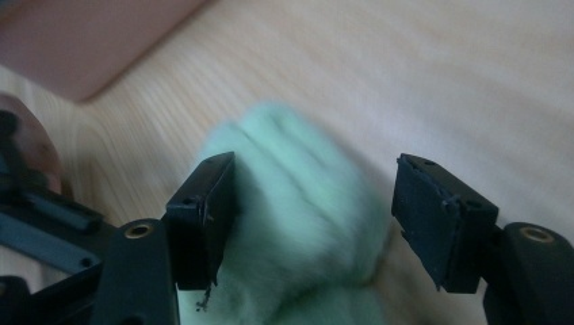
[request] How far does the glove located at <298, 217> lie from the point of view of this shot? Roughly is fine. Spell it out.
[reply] Eighty-six millimetres
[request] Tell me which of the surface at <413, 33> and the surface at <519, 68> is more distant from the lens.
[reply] The surface at <413, 33>
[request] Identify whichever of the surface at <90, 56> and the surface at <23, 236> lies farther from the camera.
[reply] The surface at <90, 56>
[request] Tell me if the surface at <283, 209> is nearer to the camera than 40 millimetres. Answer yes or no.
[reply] No
